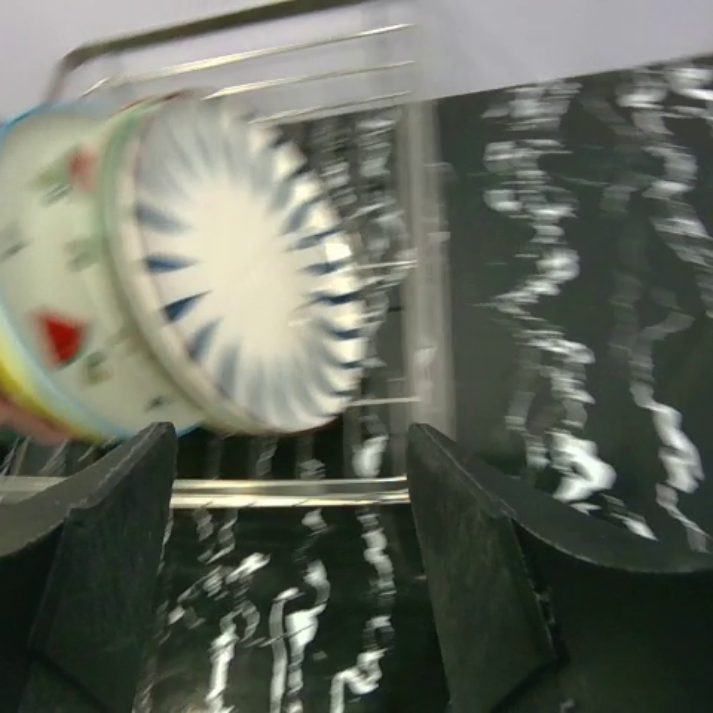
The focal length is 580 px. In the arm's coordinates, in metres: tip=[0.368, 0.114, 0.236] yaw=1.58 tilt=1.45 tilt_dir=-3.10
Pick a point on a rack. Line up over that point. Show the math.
Rack: at (260, 487)
Where the gripper would land: (387, 603)
Error right in the picture ≈ -0.076 m
Error up in the picture ≈ 0.075 m
Picture right, in the arm's axes = (cos(yaw), sin(yaw)) = (cos(1.58), sin(1.58)) = (-0.009, 1.000)
Picture up, in the arm's axes = (-sin(yaw), cos(yaw)) = (-1.000, -0.009)
Move = error right × picture right + error up × picture up = -0.076 × (-0.009, 1.000) + 0.075 × (-1.000, -0.009) = (-0.074, -0.077) m
New position = tip + move = (0.368, 0.114) + (-0.074, -0.077) = (0.294, 0.037) m
Length of the move = √((-0.074)² + (-0.077)²) = 0.107 m
Lined up before the move (within 0.02 m)? 0.107 ≥ 0.02, so no
